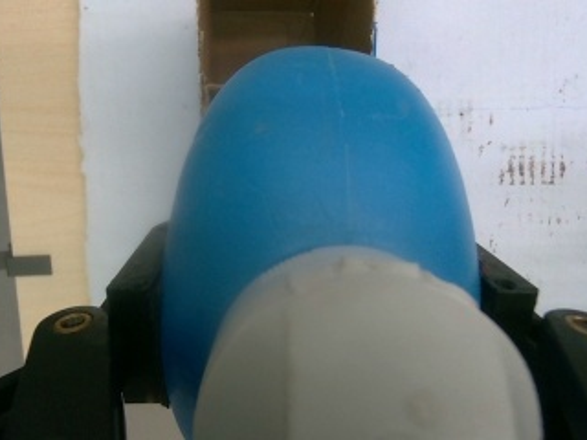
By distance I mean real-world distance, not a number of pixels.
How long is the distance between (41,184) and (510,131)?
0.481m

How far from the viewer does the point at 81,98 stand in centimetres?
36.8

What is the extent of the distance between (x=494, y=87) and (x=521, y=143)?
6.6 cm

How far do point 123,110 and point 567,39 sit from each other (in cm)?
44.7

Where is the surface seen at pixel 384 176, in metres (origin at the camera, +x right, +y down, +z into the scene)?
(0.019, -0.009, 0.085)

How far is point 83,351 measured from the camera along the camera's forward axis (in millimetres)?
69

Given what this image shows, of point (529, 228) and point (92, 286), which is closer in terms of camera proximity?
point (92, 286)

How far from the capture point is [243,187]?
84 millimetres

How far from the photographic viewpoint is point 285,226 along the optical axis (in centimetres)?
8.0

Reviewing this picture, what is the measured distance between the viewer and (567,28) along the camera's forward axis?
1.372 feet

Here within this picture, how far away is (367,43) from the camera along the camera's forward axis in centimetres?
23.5

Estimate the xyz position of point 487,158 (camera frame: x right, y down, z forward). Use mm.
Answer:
(198, -63, 426)

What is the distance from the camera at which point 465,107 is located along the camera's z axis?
0.415m

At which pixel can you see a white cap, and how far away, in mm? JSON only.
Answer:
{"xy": [365, 358], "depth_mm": 57}

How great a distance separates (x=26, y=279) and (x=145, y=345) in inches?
15.54

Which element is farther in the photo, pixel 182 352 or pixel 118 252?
pixel 118 252

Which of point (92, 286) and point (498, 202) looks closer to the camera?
point (92, 286)

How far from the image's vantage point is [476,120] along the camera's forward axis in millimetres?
419
